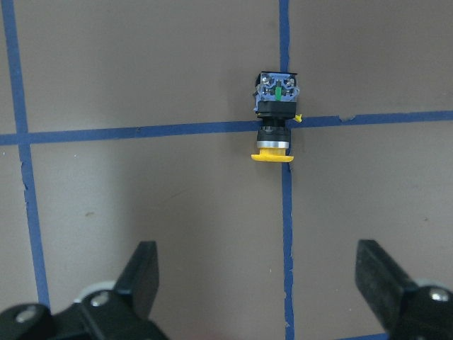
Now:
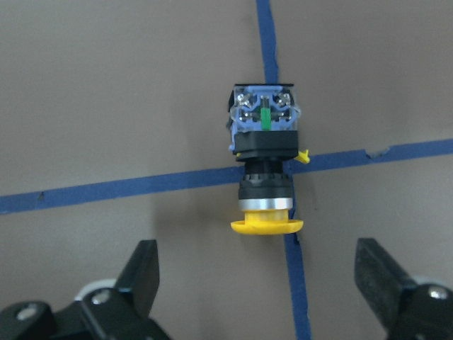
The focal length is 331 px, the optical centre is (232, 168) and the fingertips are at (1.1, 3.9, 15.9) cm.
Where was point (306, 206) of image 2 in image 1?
[297, 148]
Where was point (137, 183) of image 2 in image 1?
[195, 126]
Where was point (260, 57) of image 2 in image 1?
[278, 51]
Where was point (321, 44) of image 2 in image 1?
[319, 44]
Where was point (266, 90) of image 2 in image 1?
[280, 76]
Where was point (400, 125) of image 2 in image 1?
[364, 102]
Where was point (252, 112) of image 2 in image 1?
[270, 89]
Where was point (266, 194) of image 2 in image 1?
[274, 138]
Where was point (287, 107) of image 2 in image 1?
[291, 87]
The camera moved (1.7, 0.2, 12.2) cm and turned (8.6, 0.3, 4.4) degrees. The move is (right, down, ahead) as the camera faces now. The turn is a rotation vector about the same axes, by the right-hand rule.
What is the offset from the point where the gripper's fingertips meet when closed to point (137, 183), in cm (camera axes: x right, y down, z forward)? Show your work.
Same point in image 1: (195, 126)
Lens distortion: small
With the camera's turn undone = (195, 126) rotated by (-8.6, -0.3, -4.4) degrees = (192, 179)
Shift in x = 192 - 137 = 55 px
Pixels from centre = 192 - 232 = -40 px
Depth = (focal length * move right - pixels from centre * move ahead) / shift = (331 * 1.7 - (-40) * 12.2) / 55 = (562.7 - (-488)) / 55 = 1050.7 / 55 = 19.1 cm
Right of the camera = (x - centre x) * depth / focal length = (137 - 232) * 19.1 / 331 = -5.5 cm
Down from the camera = (y - centre y) * depth / focal length = (183 - 168) * 19.1 / 331 = 0.9 cm
Offset = (right, down, depth) - fingertips = (-5.5, 0.9, 19.1) - (1.1, 3.9, 15.9) = (-6.6, -3.0, 3.2) cm
If I closed now, would that point be between the fingertips? no
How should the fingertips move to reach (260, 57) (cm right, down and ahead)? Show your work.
Same point in image 1: (278, 51)
Lens distortion: small
With the camera's turn undone = (278, 51) rotated by (-8.6, -0.3, -4.4) degrees = (268, 102)
Shift in y = 102 - 57 = 45 px
Pixels from centre = 102 - 168 = -66 px
Depth = (focal length * move down - pixels from centre * move ahead) / shift = (331 * 0.2 - (-66) * 12.2) / 45 = (66.2 - (-805.2)) / 45 = 871.4 / 45 = 19.4 cm
Right of the camera = (x - centre x) * depth / focal length = (260 - 232) * 19.4 / 331 = 1.6 cm
Down from the camera = (y - centre y) * depth / focal length = (57 - 168) * 19.4 / 331 = -6.5 cm
Offset = (right, down, depth) - fingertips = (1.6, -6.5, 19.4) - (1.1, 3.9, 15.9) = (0.5, -10.4, 3.5) cm
If I closed now, would that point be between the fingertips? no
